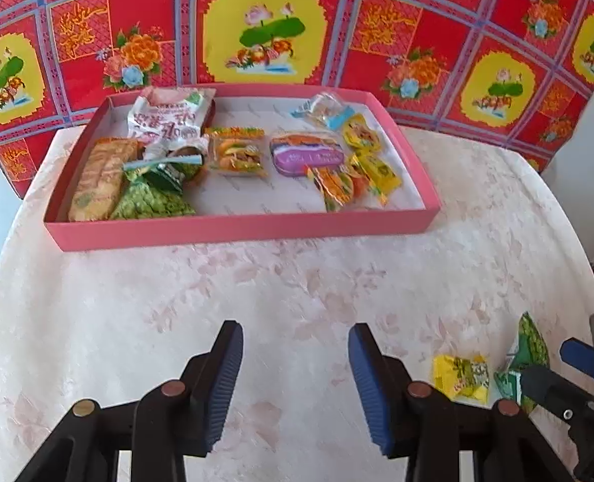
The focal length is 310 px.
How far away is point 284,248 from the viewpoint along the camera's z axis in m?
0.204

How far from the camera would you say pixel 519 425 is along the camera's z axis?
52 millimetres

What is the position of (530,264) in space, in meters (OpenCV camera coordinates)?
(0.226, 0.021, 0.234)

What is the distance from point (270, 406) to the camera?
0.143 metres

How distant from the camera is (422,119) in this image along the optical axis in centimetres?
33.7

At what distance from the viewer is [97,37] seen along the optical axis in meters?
0.196

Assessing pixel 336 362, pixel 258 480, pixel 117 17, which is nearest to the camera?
pixel 258 480

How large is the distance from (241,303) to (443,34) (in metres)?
0.321

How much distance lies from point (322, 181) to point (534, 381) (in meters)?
0.187

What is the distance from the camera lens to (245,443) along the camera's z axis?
0.424ft

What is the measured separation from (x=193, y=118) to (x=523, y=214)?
34.9cm

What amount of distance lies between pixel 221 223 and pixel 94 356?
111mm

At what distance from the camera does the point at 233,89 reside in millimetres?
276

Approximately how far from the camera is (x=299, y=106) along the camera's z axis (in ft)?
0.986

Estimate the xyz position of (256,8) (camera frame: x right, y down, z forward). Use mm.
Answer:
(-35, -207, 215)

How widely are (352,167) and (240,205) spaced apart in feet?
0.294

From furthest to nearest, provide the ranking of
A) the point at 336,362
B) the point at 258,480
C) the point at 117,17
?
the point at 117,17 > the point at 336,362 > the point at 258,480

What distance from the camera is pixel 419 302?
0.194m

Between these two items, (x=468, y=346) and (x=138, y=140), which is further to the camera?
(x=138, y=140)

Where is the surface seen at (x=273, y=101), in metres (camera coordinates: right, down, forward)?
(-0.023, -0.143, 0.293)

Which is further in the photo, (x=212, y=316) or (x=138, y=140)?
(x=138, y=140)

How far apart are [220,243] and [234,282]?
30mm

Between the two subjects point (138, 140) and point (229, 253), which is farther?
point (138, 140)
